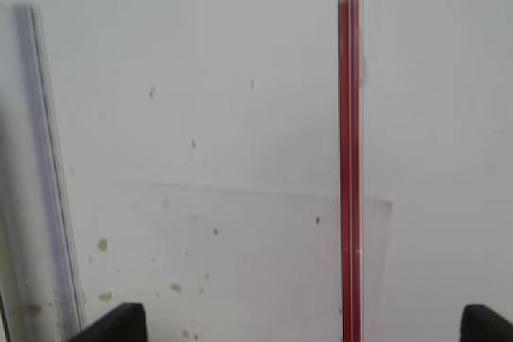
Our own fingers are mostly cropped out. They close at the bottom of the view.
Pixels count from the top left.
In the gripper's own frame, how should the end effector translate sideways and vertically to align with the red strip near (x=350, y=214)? 1.0 in right and 0.8 in down.
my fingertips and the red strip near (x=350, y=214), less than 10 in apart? Yes.
